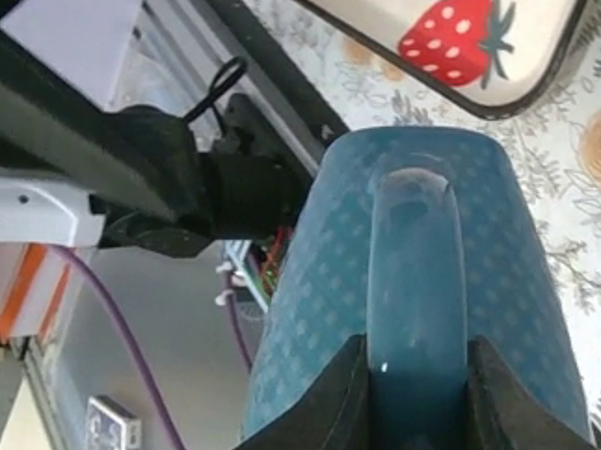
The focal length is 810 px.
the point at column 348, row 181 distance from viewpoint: 0.188 meters
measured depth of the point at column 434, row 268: 0.125 meters
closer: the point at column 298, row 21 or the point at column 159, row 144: the point at column 159, row 144
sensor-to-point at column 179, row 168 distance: 0.518 meters
